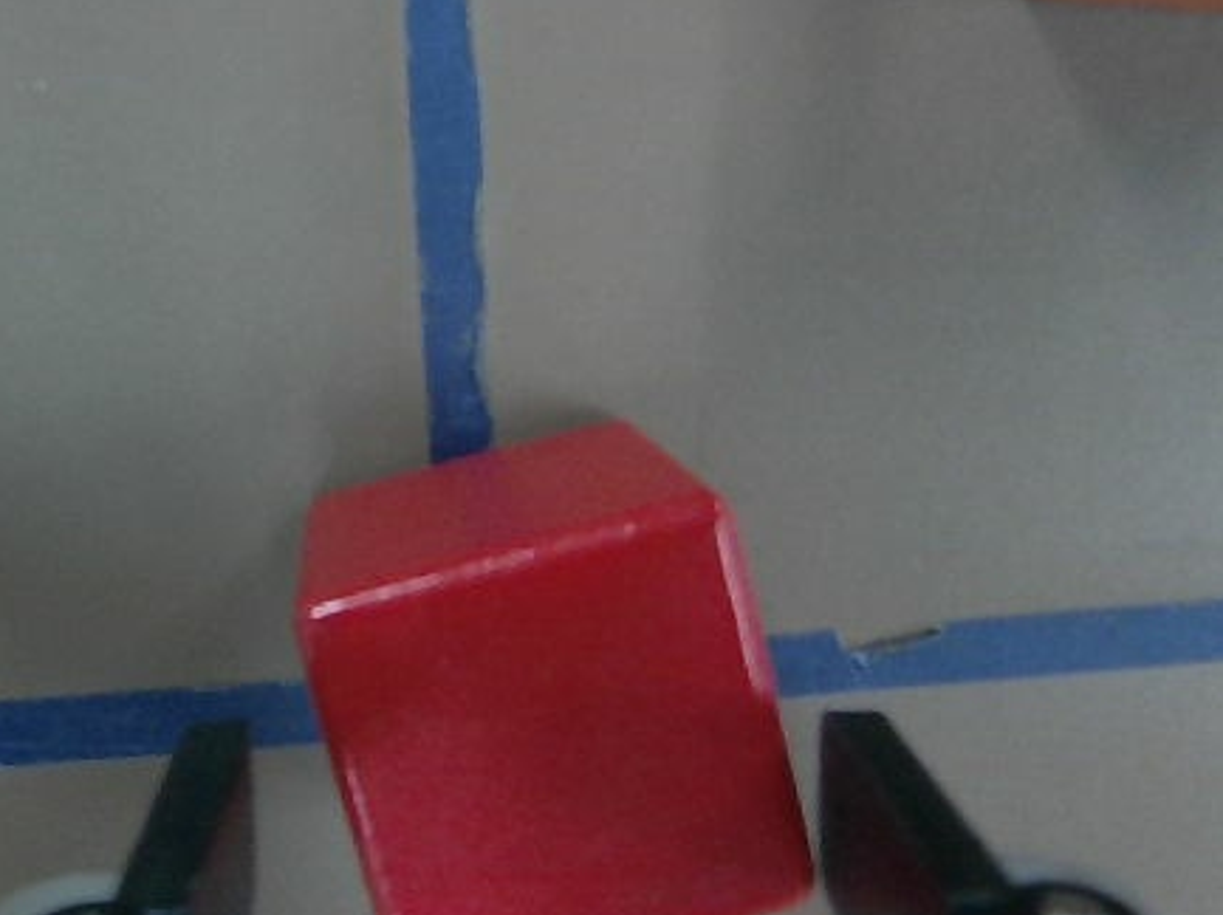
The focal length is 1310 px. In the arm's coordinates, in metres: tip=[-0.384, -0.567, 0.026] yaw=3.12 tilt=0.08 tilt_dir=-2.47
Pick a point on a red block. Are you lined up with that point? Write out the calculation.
Red block: pixel (529, 619)
Going straight down, the gripper lands at: (530, 777)
Error right in the picture ≈ -0.002 m
Error up in the picture ≈ 0.024 m
Picture right, in the arm's axes = (cos(yaw), sin(yaw)) = (cos(3.12), sin(3.12)) = (-1.000, 0.022)
Picture up, in the arm's axes = (-sin(yaw), cos(yaw)) = (-0.022, -1.000)
Move = error right × picture right + error up × picture up = -0.002 × (-1.000, 0.022) + 0.024 × (-0.022, -1.000) = (0.001, -0.024) m
Goal = tip + move = (-0.384, -0.567) + (0.001, -0.024) = (-0.383, -0.591) m
Length of the move = √(0.001² + (-0.024)²) = 0.024 m
Lined up (within 0.02 m)? 0.024 ≥ 0.02, so no
